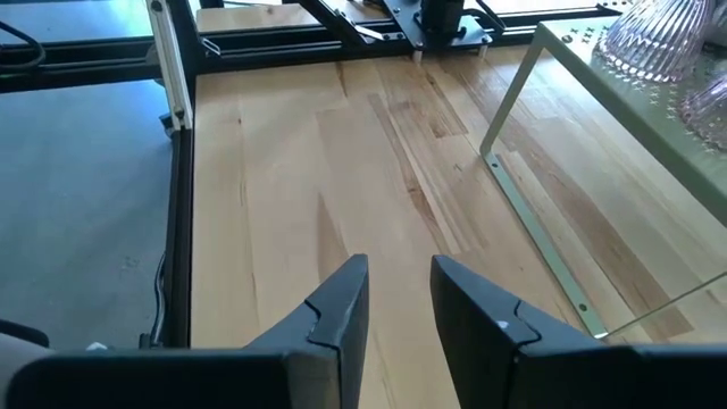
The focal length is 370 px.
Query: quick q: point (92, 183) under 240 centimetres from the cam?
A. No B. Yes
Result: B
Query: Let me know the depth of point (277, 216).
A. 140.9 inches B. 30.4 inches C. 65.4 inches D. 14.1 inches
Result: D
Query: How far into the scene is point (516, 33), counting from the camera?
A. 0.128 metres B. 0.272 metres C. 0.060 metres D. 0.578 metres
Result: D
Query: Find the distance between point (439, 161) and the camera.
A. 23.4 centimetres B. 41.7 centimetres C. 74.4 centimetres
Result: B
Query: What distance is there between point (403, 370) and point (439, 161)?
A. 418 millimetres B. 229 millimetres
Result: B
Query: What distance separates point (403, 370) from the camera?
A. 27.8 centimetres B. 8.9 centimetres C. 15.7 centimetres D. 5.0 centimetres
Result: A
